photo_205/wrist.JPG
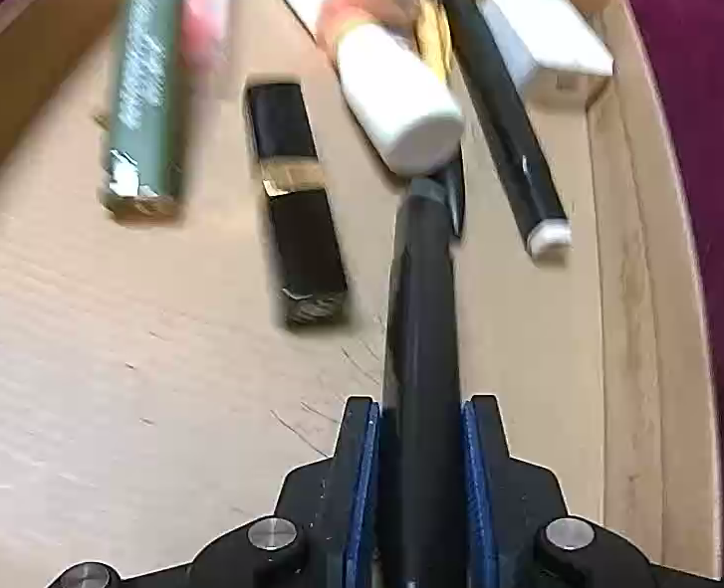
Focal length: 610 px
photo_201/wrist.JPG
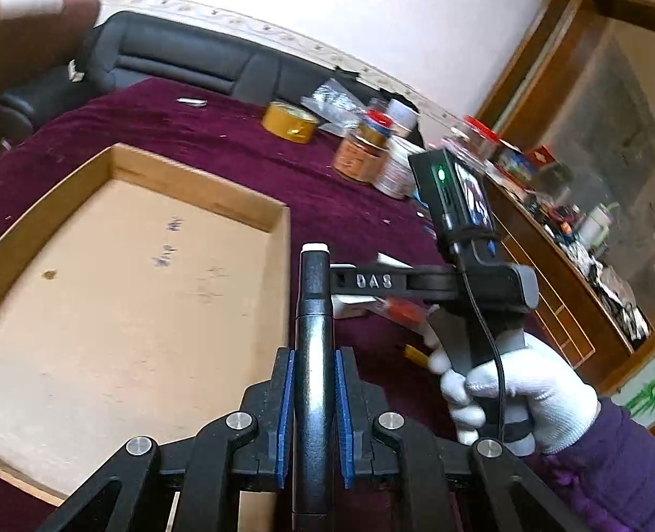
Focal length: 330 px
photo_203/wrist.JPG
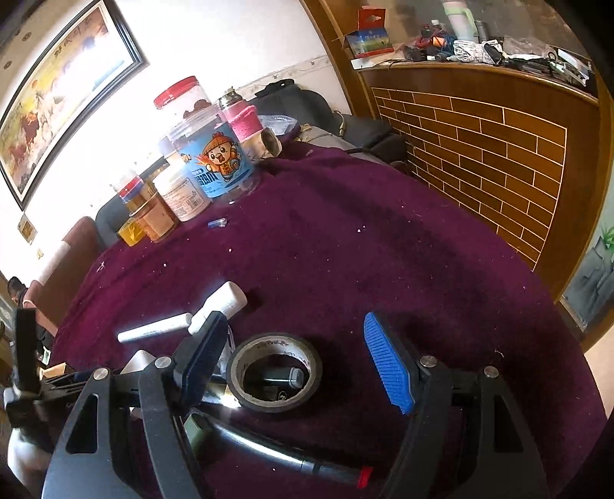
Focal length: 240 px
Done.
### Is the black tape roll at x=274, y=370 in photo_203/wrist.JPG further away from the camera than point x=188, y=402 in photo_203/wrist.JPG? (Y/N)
Y.

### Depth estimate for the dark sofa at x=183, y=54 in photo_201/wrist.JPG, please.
The dark sofa at x=183, y=54 in photo_201/wrist.JPG appears at a camera distance of 111.8 centimetres.

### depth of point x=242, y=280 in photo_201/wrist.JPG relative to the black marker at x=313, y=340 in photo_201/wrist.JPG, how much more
The depth of point x=242, y=280 in photo_201/wrist.JPG exceeds that of the black marker at x=313, y=340 in photo_201/wrist.JPG by 14.9 centimetres.

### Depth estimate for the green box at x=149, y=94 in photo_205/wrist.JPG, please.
The green box at x=149, y=94 in photo_205/wrist.JPG appears at a camera distance of 14.6 centimetres.

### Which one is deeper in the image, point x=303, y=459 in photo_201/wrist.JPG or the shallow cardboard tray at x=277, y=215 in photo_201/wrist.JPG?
Between the shallow cardboard tray at x=277, y=215 in photo_201/wrist.JPG and point x=303, y=459 in photo_201/wrist.JPG, the more distant from the lens is the shallow cardboard tray at x=277, y=215 in photo_201/wrist.JPG.

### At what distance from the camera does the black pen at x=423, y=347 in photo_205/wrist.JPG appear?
The estimated depth of the black pen at x=423, y=347 in photo_205/wrist.JPG from the camera is 13.0 centimetres.

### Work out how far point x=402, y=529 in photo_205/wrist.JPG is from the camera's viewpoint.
Seen from the camera, point x=402, y=529 in photo_205/wrist.JPG lies at a depth of 10.5 centimetres.

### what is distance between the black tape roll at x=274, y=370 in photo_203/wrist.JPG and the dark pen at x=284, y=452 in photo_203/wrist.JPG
A string stretched from the black tape roll at x=274, y=370 in photo_203/wrist.JPG to the dark pen at x=284, y=452 in photo_203/wrist.JPG would measure 5.6 centimetres.

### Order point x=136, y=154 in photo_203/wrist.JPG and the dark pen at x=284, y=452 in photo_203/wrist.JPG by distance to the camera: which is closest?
Comparing point x=136, y=154 in photo_203/wrist.JPG with the dark pen at x=284, y=452 in photo_203/wrist.JPG, the nearer to the camera is the dark pen at x=284, y=452 in photo_203/wrist.JPG.

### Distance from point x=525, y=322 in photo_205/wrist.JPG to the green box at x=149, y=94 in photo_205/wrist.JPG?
The actual distance between the green box at x=149, y=94 in photo_205/wrist.JPG and point x=525, y=322 in photo_205/wrist.JPG is close to 12.0 centimetres.

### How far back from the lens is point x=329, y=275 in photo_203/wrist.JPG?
The camera sees point x=329, y=275 in photo_203/wrist.JPG at a depth of 19.4 centimetres.

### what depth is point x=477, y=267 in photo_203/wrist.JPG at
Point x=477, y=267 in photo_203/wrist.JPG lies at roughly 12.3 centimetres from the camera.

